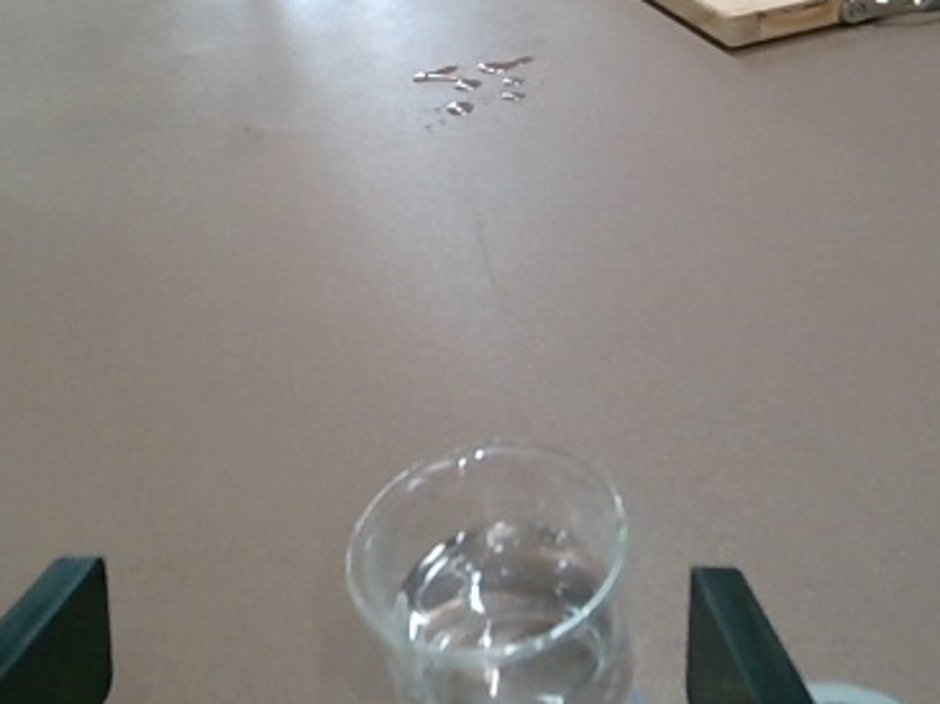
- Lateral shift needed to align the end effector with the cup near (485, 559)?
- right by 1.4 cm
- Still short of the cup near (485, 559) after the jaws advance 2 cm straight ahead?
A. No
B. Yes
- B
